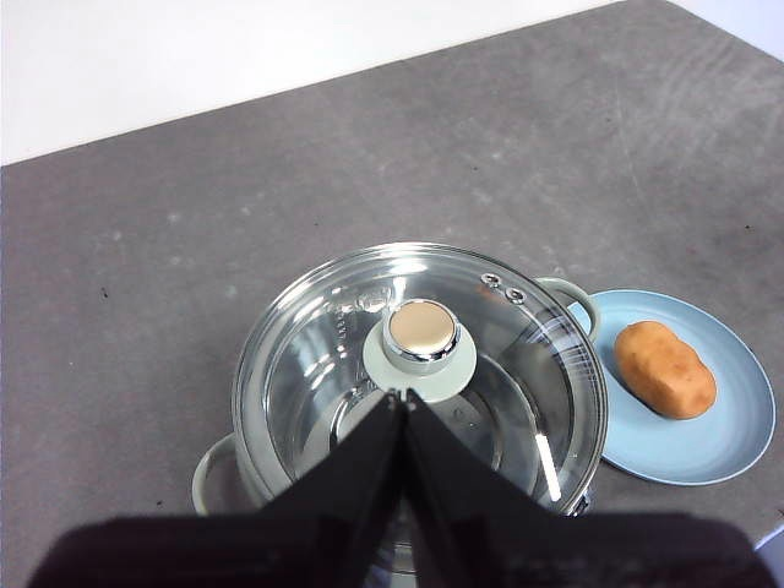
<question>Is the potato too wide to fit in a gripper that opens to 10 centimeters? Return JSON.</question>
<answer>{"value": false}</answer>
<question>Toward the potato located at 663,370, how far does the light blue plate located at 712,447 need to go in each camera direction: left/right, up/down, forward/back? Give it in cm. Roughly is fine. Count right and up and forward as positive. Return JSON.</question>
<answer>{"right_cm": -5, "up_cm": 7, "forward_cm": -1}</answer>
